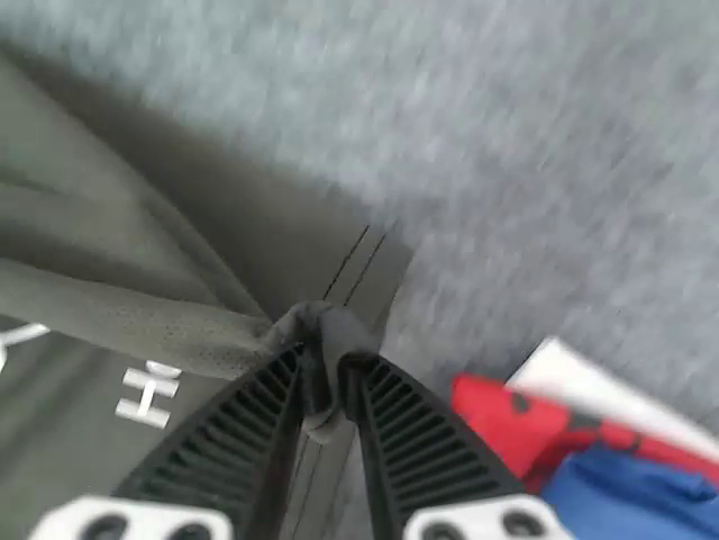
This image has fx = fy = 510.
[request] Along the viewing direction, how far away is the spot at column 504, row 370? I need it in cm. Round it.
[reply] 21 cm
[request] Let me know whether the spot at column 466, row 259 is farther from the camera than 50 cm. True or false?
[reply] false
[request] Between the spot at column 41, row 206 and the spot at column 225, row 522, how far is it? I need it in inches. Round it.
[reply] 5 in
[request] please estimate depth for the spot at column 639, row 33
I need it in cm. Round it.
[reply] 20 cm
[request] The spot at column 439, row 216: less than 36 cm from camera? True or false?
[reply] true
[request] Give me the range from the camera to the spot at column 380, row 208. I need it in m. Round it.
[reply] 0.19 m
